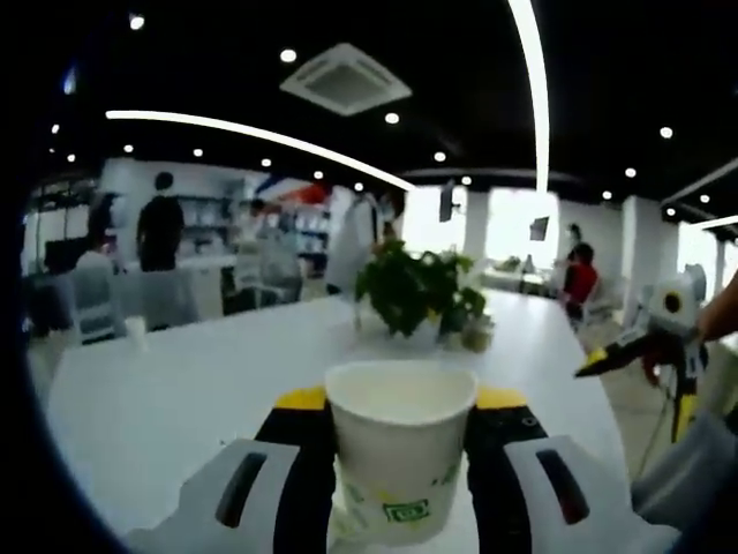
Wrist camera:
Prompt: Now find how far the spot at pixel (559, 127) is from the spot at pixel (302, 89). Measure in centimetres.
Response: That's roughly 313 cm.

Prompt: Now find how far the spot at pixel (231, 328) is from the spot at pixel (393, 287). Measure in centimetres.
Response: That's roughly 56 cm.

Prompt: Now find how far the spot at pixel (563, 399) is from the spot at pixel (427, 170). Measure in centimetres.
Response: That's roughly 520 cm.

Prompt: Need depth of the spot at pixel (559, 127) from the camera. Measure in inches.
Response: The spot at pixel (559, 127) sits about 87 in away.

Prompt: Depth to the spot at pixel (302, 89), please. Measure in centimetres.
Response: 166 cm from the camera.

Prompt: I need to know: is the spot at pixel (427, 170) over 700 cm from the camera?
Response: no

